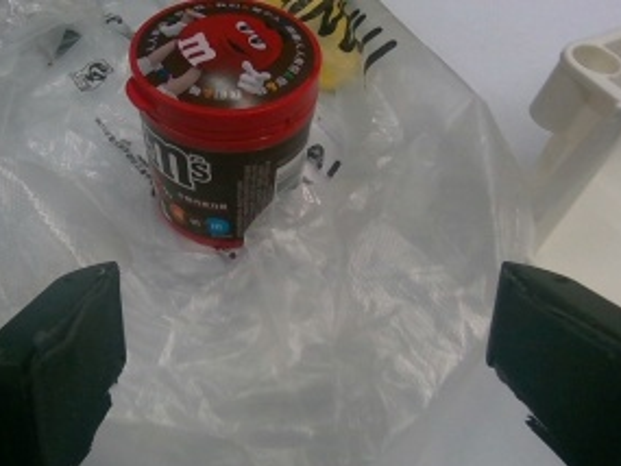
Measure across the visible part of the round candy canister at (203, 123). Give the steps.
Physical size ≈ 5.5 cm
Opposite edges: (143, 121), (308, 128)
Size in pixels = √((308 - 143)² + (128 - 121)²) = 165 px
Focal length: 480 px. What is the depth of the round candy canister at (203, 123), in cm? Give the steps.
Depth = focal length × physical size / size in pixels = 480 × 5.5 / 165 = 16.0 cm
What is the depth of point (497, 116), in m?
0.260
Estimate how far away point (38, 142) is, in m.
0.215
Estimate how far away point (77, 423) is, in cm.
7.3
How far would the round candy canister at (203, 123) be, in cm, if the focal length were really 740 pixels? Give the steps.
Depth = focal length × physical size / size in pixels = 740 × 5.5 / 165 = 24.7 cm
